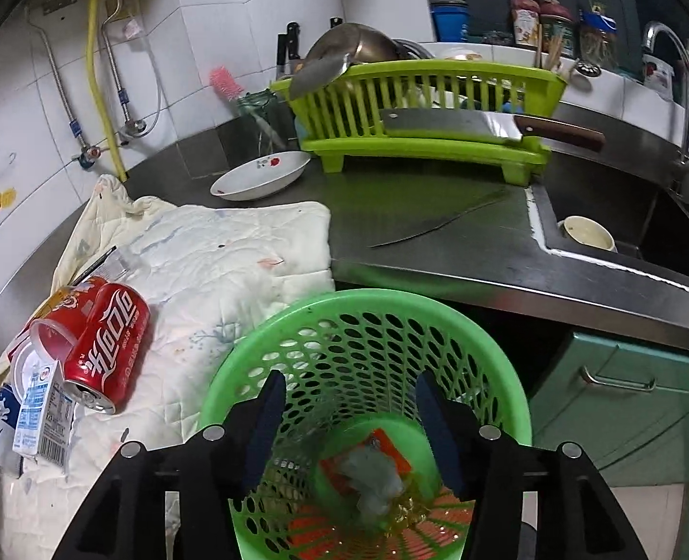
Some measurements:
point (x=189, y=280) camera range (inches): 11.9
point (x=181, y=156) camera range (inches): 26.1
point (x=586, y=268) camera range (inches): 8.9
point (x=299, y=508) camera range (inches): 10.5
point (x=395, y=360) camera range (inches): 13.0
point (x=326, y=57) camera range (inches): 13.9
